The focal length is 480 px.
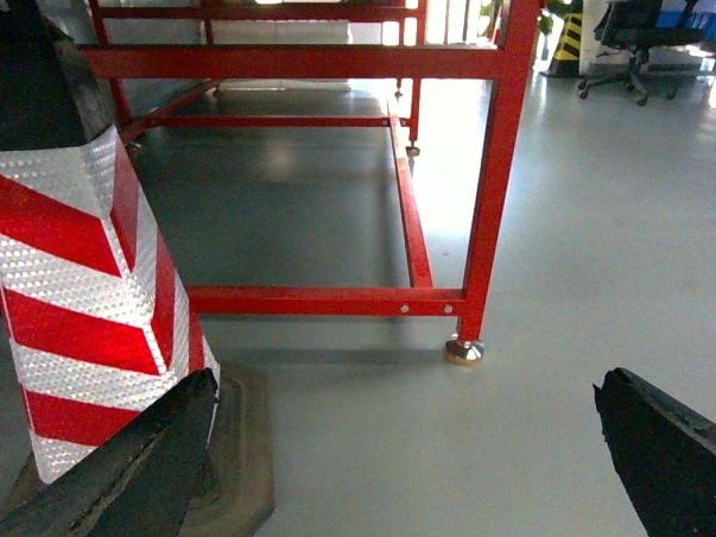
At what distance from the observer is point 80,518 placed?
0.061 metres

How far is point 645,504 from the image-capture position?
85mm

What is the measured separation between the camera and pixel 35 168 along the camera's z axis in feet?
1.393

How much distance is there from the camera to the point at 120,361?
0.517 meters

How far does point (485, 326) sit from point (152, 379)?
2.410ft

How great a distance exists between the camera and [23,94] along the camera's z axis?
15.77 inches

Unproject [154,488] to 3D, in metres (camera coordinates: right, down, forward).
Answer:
(-0.032, 0.035, 0.075)

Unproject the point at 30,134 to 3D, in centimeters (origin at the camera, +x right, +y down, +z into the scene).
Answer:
(-28.4, -11.6, 41.4)

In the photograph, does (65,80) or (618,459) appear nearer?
(618,459)

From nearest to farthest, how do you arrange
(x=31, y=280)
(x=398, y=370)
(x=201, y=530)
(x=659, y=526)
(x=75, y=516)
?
(x=75, y=516)
(x=659, y=526)
(x=31, y=280)
(x=201, y=530)
(x=398, y=370)

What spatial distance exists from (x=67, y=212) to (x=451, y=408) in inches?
26.23

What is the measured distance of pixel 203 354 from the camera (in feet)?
1.970

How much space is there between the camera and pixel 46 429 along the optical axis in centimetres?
54.0

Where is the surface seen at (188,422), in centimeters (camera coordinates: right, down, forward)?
(-3.0, 2.8, 8.5)

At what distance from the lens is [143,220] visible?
1.771ft

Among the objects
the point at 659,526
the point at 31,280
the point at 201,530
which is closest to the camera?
the point at 659,526

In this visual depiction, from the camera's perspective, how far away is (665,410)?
8.4cm

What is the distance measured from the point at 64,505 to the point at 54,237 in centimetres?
47.0

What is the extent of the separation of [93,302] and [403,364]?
2.006 ft

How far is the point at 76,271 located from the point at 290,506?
0.432m

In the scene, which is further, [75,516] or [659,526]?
[659,526]

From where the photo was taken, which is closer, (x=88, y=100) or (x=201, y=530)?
(x=88, y=100)

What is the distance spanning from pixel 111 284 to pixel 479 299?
624 mm
